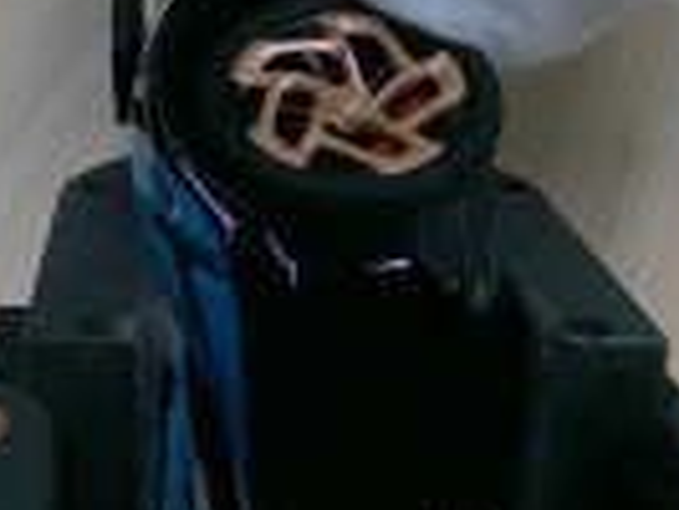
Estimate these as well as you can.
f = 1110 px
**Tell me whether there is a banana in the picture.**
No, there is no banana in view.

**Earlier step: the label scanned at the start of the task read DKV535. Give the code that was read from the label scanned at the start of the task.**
The label read DKV535.

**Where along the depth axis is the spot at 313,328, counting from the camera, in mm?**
79

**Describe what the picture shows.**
A dark object with blue along its side and a black-tired wheel with metallic spokes sits between two black gripper jaws, above a light, wood-like surface.

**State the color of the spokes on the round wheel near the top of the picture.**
The spokes are a copper or rose-gold color.

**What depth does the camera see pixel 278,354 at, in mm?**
79

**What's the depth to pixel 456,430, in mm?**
84

